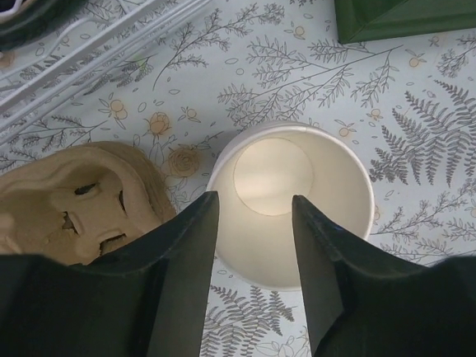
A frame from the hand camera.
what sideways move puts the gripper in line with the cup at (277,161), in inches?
Right: 0.6 inches.
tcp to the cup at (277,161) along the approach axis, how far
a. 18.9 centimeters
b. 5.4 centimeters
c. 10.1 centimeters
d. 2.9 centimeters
b
